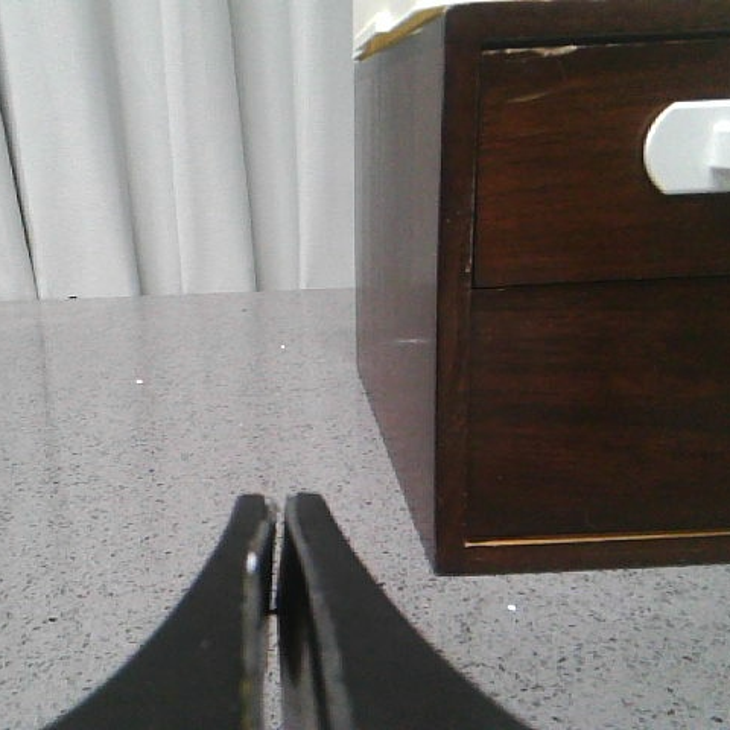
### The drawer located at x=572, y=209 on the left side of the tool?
No.

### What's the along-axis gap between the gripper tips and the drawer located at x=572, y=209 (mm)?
Around 160 millimetres.

